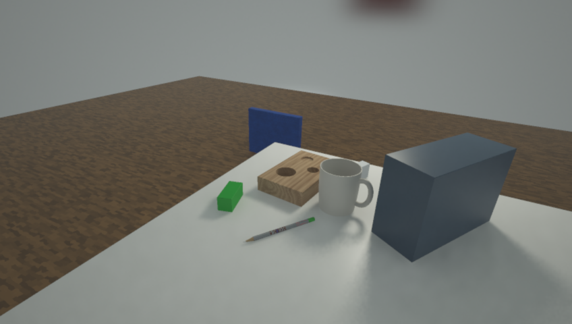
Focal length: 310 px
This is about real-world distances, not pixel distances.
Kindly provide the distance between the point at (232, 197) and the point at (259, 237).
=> 4.1 in
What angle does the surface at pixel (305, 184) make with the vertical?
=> 89°
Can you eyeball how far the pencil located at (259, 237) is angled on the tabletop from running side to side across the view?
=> 30°
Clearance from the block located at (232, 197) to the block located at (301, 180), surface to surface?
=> 1.4 in
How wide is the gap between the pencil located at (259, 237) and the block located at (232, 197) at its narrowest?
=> 3.5 in
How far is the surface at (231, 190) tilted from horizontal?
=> 0°
